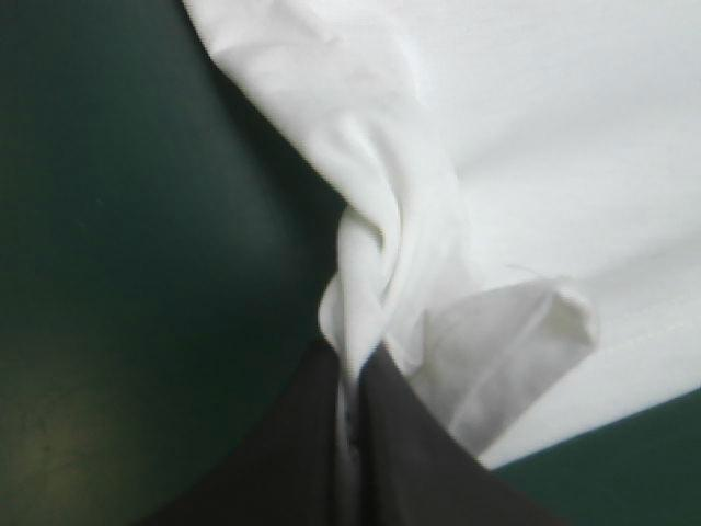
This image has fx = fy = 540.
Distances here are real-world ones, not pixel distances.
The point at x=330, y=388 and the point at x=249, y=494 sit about 0.032m from each other.
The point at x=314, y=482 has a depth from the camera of 0.067m.
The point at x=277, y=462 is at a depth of 0.072m.
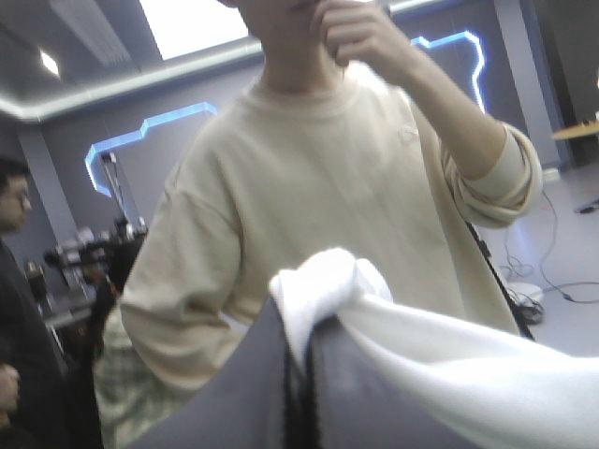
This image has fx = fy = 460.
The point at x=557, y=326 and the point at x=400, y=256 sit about 2.098m from each other.
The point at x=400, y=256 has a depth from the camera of 0.590m.
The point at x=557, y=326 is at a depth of 2.269m.
